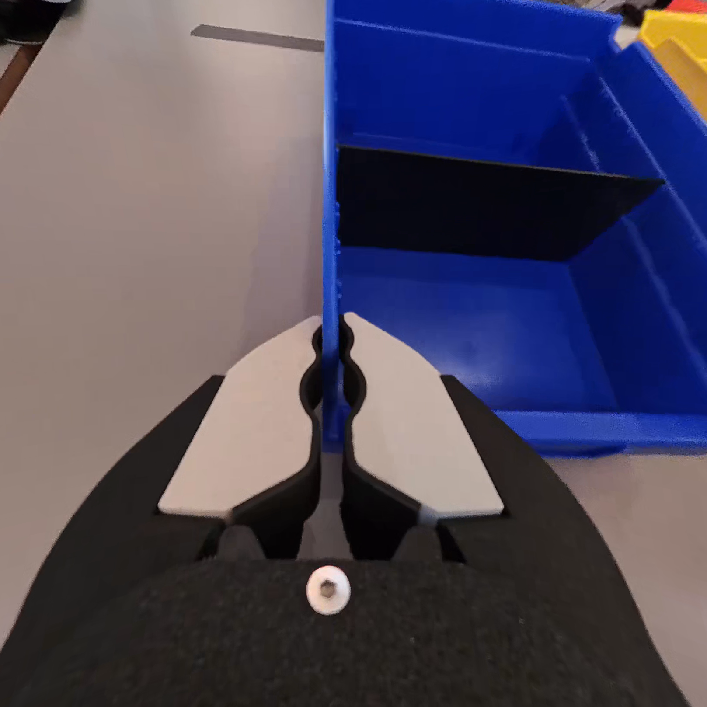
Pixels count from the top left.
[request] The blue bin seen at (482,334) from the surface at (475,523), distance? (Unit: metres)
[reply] 0.191 m
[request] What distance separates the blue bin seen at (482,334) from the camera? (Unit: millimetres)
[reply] 239 mm
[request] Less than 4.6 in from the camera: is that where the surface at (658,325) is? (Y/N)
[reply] N
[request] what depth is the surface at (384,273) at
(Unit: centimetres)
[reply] 24.7 cm
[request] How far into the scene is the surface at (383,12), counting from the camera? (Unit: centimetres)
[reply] 23.9 cm
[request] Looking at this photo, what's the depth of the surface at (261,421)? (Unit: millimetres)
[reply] 80 mm
